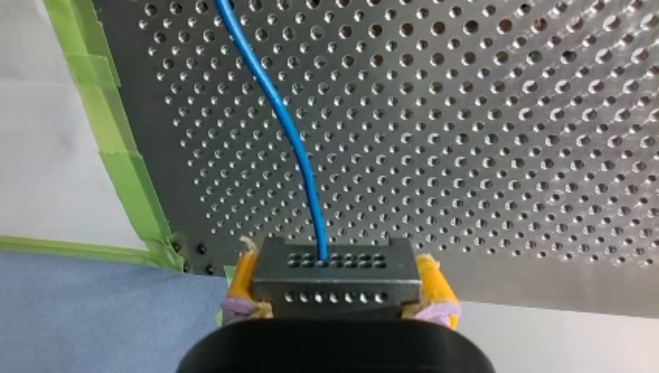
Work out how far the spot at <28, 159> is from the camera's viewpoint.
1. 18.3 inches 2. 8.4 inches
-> 1
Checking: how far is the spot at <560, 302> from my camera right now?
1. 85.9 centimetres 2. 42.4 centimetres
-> 2
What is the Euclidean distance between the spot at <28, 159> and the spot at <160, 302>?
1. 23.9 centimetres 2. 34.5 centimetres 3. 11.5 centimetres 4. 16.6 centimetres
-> 1
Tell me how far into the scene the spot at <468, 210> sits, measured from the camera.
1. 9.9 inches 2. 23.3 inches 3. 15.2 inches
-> 3
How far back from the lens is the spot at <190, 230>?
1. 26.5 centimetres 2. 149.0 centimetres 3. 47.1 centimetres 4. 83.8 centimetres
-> 3
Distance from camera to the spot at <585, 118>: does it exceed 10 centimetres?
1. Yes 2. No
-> 1
